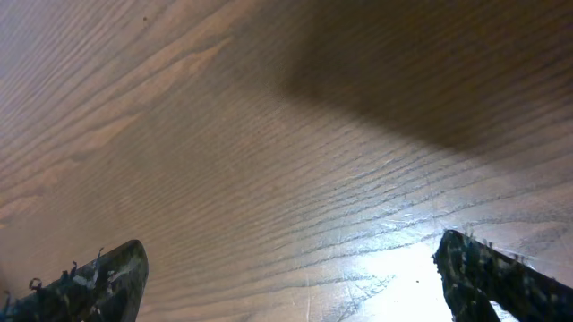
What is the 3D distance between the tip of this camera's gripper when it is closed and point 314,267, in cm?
10.4

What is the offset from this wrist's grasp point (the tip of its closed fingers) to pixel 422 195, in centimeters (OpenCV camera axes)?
(7.6, -1.5, 6.4)

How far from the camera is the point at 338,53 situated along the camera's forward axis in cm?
16.7

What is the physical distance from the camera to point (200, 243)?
22.6 centimetres

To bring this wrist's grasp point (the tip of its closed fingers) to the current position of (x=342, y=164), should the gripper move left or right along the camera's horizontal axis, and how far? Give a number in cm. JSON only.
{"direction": "right", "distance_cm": 3.5}

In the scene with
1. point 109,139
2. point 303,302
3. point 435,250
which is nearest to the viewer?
point 435,250

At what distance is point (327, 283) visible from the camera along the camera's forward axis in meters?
0.188

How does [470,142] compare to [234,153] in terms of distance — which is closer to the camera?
[470,142]

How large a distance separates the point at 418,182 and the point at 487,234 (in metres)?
0.042

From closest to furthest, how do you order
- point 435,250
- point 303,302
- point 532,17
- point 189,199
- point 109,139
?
point 532,17 < point 435,250 < point 303,302 < point 189,199 < point 109,139

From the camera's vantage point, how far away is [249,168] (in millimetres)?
200

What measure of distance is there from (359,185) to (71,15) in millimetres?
284

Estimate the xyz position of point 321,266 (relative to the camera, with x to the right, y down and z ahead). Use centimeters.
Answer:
(2.5, 6.9, 18.8)

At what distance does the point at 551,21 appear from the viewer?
0.129 metres

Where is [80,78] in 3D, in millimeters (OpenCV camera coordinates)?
(-183, -73, 259)

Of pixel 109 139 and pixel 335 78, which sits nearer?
pixel 335 78

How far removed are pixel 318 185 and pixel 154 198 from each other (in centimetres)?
14.2

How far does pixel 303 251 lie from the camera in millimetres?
191

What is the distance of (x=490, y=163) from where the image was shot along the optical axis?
144mm

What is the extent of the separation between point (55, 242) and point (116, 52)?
8.59 inches

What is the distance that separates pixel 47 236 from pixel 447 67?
15.72 inches

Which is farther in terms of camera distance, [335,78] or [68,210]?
[68,210]

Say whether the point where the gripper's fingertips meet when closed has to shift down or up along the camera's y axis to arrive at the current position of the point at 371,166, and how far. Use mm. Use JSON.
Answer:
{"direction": "up", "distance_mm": 31}

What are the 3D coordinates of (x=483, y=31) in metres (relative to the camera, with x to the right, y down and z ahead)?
(0.096, -0.062, 0.139)

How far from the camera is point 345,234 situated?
179mm

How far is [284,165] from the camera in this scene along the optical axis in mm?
189

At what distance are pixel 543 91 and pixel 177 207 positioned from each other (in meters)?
0.237
